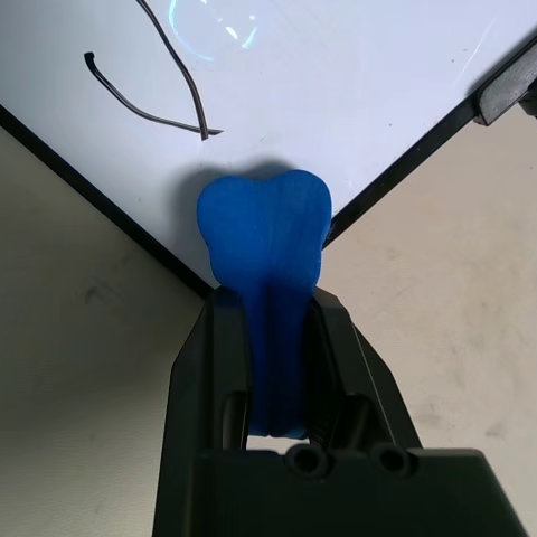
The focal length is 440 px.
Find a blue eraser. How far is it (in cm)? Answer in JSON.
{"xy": [263, 228], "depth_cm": 12.2}
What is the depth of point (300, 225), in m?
0.12
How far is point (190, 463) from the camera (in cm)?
7.3
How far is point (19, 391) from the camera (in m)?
0.13
